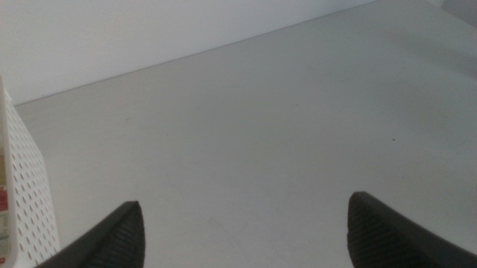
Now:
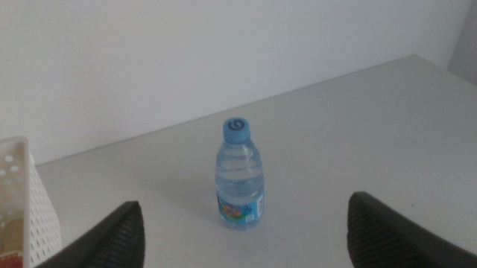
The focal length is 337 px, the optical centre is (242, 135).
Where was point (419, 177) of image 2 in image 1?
[405, 118]
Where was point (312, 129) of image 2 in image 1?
[300, 71]
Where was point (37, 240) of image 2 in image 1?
[22, 185]
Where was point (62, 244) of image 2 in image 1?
[51, 189]
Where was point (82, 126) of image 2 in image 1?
[61, 70]
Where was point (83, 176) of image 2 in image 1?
[66, 122]
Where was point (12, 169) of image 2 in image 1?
out of view
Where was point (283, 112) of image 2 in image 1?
[271, 54]
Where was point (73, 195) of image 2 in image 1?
[58, 141]
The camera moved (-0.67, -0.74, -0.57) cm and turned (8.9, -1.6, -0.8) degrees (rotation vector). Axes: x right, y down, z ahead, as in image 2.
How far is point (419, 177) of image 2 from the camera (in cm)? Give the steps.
In image 1: (405, 118)
Lens distortion: small
Corrected for the turn = (405, 118) rotated by (-8.9, 1.6, 0.8) degrees = (417, 173)
Disparity in y = 173 - 177 = -4 px, too small to triangulate
Depth ~ 52.6 cm
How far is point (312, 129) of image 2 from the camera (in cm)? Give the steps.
In image 1: (300, 71)
Lens distortion: small
Corrected for the turn = (300, 71) rotated by (-8.9, 1.6, 0.8) degrees = (309, 125)
Disparity in y = 125 - 129 = -4 px, too small to triangulate
Depth ~ 62.3 cm
